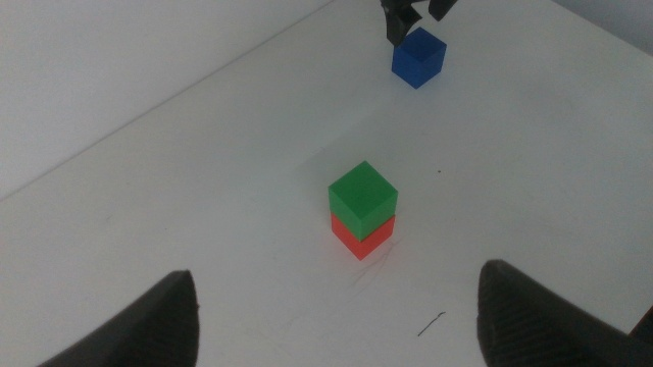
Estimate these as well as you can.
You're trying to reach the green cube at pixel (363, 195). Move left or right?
Hmm, right.
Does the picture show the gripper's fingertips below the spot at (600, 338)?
No.
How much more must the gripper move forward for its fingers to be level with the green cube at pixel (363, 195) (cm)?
Around 30.0 centimeters forward.
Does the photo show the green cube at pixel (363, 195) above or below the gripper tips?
In the photo, the green cube at pixel (363, 195) is above the gripper tips.
